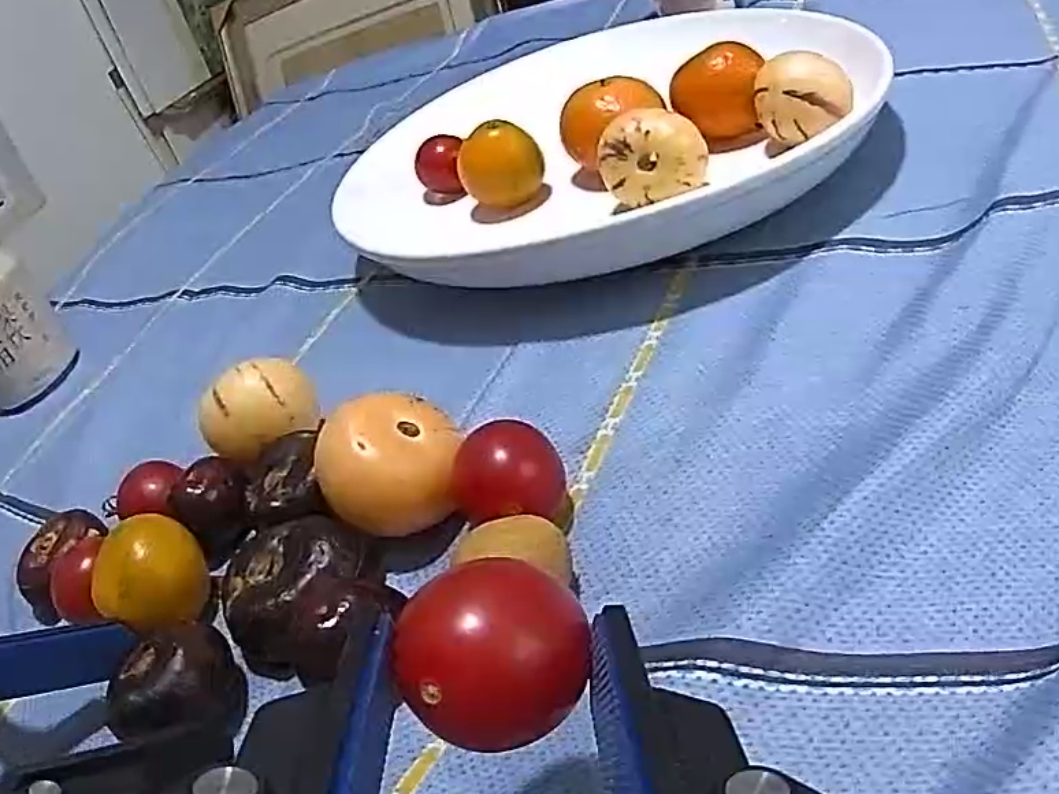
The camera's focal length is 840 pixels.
If paint floods the photo upward from the bottom, does the red tomato seen at (491, 644) stay clear of it longer than the pale yellow round fruit seen at (256, 403)? No
To drag a cursor across this photo from the red tomato seen at (491, 644) to the pale yellow round fruit seen at (256, 403), which way would you move the mouse, right or left? Left
Suppose something hits the red tomato seen at (491, 644) on the side opposite the pale yellow round fruit seen at (256, 403). Does the red tomato seen at (491, 644) move right or left in the image? Left
Using top-left origin pixel coordinates, which of the pale yellow round fruit seen at (256, 403) or the red tomato seen at (491, 644) has the maximum vertical coordinate? The red tomato
